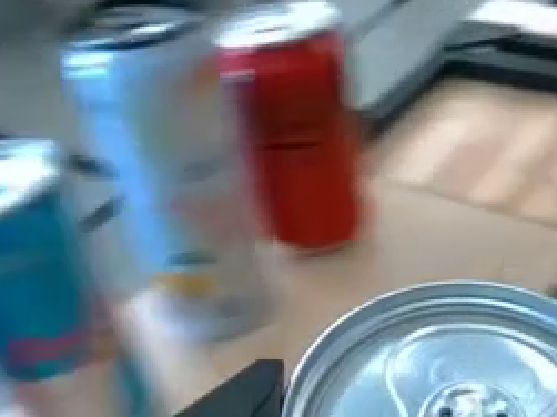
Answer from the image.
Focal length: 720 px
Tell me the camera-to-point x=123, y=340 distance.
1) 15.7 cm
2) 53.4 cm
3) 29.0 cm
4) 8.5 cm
3
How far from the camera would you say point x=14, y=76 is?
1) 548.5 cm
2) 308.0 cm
2
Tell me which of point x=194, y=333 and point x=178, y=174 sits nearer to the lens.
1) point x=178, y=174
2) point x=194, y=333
1
